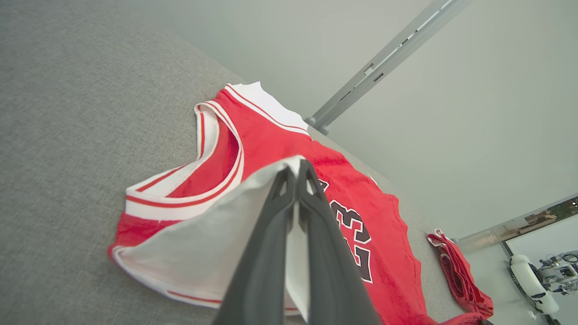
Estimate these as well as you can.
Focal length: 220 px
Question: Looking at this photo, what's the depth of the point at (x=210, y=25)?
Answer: 60.3 centimetres.

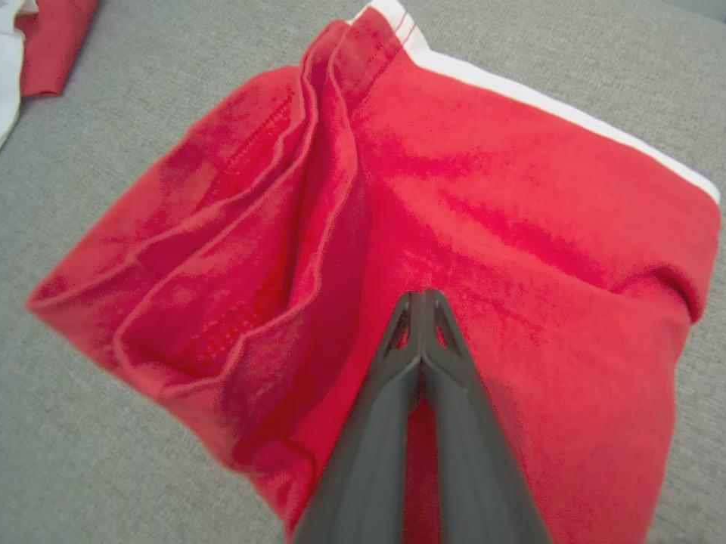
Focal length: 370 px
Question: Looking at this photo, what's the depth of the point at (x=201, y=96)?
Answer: 20.7 centimetres.

